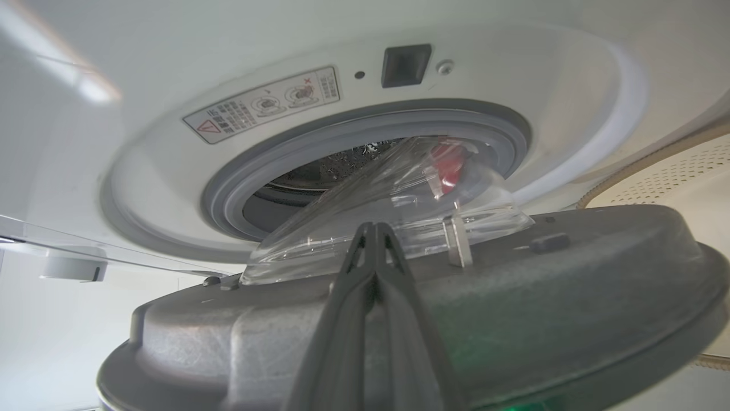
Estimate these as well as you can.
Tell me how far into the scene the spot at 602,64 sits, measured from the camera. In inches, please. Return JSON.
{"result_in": 6.2}
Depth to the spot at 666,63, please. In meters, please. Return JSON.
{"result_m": 0.158}
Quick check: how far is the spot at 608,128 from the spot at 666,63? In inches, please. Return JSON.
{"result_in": 3.0}
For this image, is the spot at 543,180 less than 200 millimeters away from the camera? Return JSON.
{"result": false}
